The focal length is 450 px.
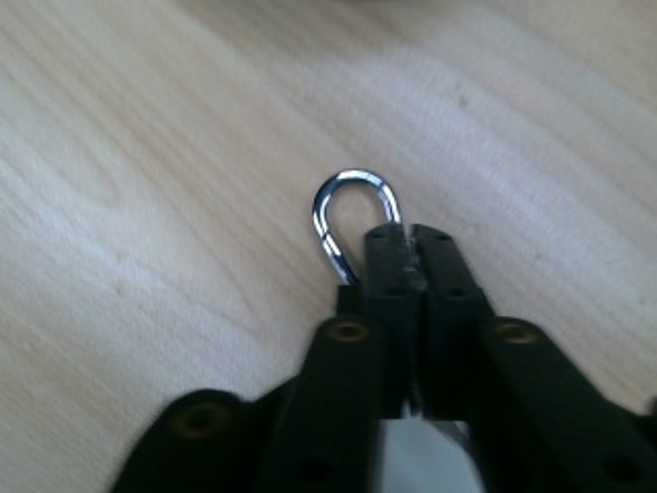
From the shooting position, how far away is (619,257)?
0.116m

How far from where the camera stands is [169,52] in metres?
0.115

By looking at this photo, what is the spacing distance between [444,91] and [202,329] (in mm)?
87

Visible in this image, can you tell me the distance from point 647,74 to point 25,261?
0.558 ft

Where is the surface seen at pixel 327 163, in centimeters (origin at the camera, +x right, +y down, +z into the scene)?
(0.0, -2.1, 11.5)

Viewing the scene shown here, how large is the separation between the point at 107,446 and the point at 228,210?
0.213 feet

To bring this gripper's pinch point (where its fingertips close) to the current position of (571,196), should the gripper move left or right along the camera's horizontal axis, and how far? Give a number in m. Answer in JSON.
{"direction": "right", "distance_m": 0.047}

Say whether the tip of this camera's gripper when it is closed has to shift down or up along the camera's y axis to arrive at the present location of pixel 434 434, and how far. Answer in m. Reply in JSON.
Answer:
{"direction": "down", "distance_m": 0.041}

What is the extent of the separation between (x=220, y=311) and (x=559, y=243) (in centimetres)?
9.1

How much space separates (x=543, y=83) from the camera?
116 millimetres

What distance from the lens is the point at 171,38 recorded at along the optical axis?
115 millimetres

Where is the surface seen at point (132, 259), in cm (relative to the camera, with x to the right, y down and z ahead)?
(-4.8, 0.3, 11.4)

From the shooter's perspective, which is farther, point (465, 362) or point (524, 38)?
point (524, 38)

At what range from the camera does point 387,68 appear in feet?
0.378

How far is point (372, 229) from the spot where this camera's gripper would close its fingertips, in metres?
0.013

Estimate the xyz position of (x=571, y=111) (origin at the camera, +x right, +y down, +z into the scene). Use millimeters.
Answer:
(66, -37, 116)

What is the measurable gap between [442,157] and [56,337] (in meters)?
0.106

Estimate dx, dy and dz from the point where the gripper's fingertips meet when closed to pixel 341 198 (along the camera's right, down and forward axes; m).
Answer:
(-0.015, -0.019, 0.004)

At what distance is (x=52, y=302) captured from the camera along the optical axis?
0.114 m

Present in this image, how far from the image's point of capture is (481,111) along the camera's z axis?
115 mm

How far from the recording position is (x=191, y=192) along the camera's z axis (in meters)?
0.115

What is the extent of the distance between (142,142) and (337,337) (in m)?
0.075

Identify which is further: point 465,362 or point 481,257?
point 481,257

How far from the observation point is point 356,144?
0.377ft

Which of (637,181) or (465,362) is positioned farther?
(637,181)
